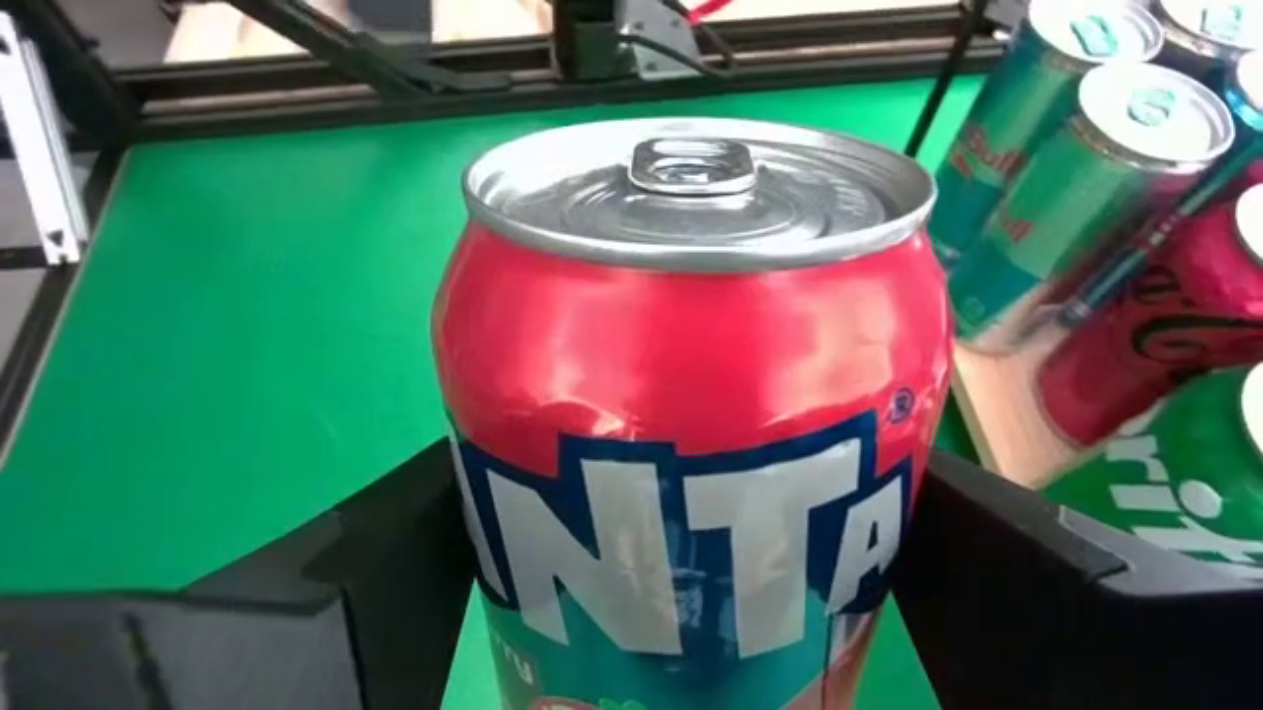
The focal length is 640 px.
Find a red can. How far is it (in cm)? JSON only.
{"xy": [691, 308], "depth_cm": 6.1}
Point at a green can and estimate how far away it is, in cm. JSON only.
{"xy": [1169, 484], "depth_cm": 19.8}
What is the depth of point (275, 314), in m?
0.399
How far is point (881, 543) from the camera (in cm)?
7.5
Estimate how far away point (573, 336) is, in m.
0.063
